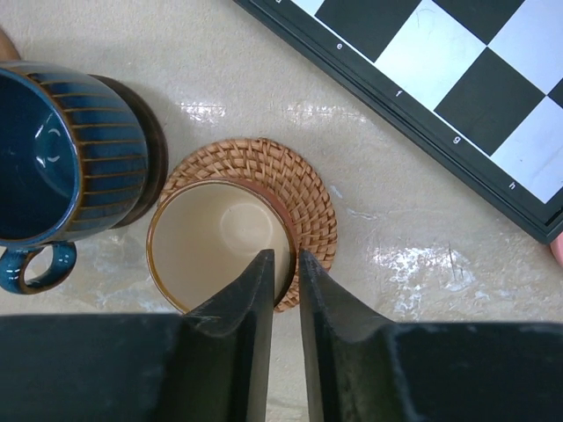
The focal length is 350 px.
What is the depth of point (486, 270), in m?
0.20
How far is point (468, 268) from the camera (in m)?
0.20
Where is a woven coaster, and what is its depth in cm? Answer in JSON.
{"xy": [262, 162], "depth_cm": 19.0}
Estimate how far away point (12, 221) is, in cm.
16.1
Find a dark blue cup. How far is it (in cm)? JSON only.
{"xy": [47, 158], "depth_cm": 19.4}
